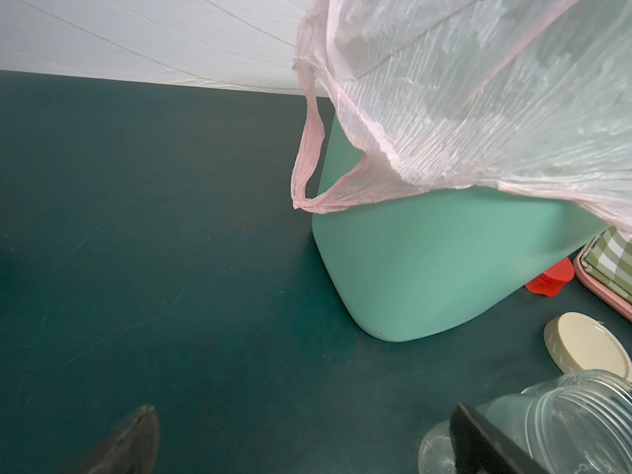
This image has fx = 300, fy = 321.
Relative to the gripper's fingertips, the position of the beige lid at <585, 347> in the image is higher.
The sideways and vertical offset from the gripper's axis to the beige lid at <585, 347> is 302 mm to the right and 137 mm down.
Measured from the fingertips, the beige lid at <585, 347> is 379 mm away.
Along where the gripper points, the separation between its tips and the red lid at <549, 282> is 252 mm.
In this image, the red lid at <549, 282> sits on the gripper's right.
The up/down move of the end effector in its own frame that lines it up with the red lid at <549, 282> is 103 mm down.
